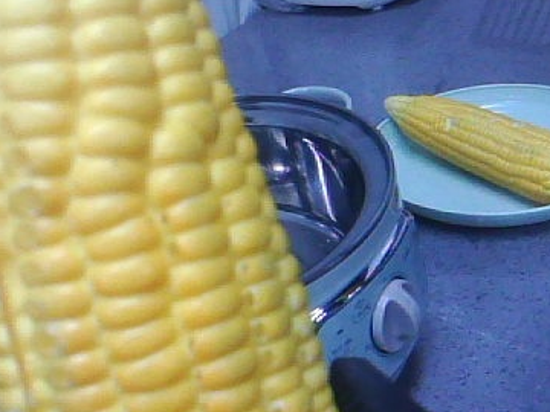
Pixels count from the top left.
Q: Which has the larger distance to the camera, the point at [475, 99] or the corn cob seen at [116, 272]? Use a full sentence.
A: Checking the point at [475, 99] against the corn cob seen at [116, 272], the farther from the camera turns out to be the point at [475, 99].
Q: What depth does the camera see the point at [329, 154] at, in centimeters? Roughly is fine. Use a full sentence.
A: The point at [329, 154] sits 50 cm from the camera.
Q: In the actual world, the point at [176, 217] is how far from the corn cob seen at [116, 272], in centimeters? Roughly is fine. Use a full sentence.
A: The corn cob seen at [116, 272] lies at a distance from the point at [176, 217] of about 1 cm.
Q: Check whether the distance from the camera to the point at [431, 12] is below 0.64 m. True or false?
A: False
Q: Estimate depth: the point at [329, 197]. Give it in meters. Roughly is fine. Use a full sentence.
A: The point at [329, 197] lies at roughly 0.51 m from the camera.
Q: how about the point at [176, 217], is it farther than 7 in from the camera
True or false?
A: False
